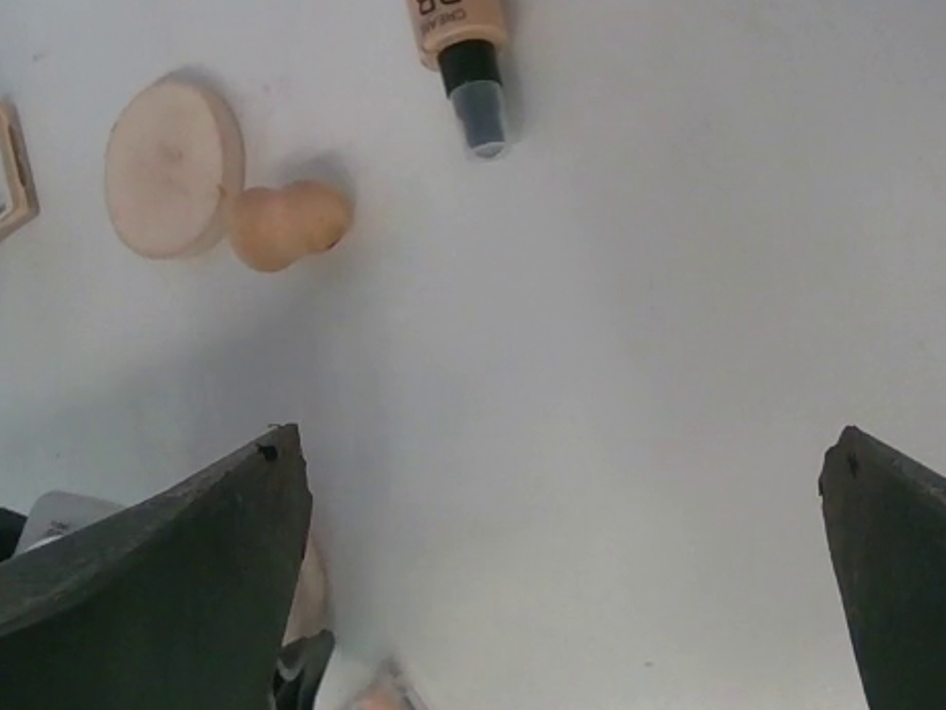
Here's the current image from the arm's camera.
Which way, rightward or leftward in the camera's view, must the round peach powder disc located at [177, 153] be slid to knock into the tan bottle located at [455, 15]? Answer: Rightward.
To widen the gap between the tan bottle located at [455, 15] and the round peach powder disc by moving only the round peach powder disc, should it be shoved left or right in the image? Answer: Left.
